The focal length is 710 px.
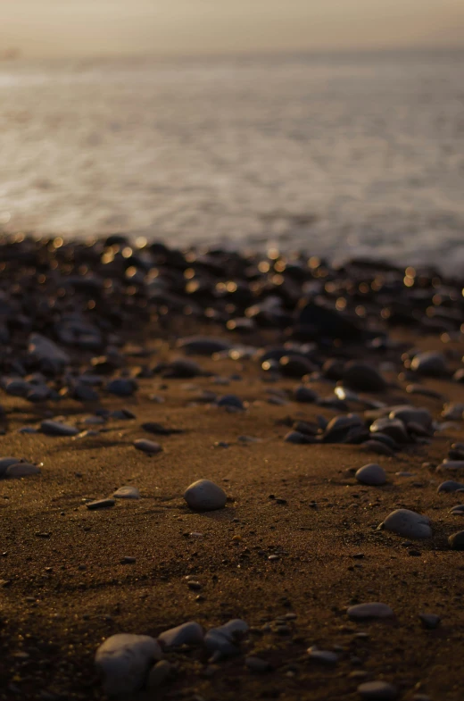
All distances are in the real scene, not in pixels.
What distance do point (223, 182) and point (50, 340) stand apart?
377 inches

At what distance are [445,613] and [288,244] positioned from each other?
780 centimetres

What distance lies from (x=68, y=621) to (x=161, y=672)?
0.30m

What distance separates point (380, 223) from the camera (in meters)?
10.4

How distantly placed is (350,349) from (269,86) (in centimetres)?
4898

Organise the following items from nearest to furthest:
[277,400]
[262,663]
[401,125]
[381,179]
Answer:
[262,663] → [277,400] → [381,179] → [401,125]

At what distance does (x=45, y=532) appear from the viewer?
2.15 metres

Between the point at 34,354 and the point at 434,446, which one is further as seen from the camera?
the point at 34,354

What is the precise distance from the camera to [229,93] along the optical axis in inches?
1709

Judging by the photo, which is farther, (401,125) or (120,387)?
(401,125)

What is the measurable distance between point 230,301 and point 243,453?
11.0 ft

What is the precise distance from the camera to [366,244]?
9367 mm

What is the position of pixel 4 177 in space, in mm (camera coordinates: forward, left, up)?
(14781, 4728, 3590)

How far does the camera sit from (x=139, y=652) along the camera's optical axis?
1546mm

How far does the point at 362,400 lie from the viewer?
395 centimetres

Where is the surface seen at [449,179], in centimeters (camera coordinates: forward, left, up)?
(1393, -425, 335)

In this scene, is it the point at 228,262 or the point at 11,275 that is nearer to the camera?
the point at 11,275

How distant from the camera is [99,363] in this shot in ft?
13.8

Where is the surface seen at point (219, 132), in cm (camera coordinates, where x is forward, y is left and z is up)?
(2203, 40, 673)

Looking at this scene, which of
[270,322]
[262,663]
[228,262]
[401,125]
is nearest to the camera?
[262,663]

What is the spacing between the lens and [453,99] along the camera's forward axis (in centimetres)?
3431

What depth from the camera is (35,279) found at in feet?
19.7

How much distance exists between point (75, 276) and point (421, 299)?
10.2 ft
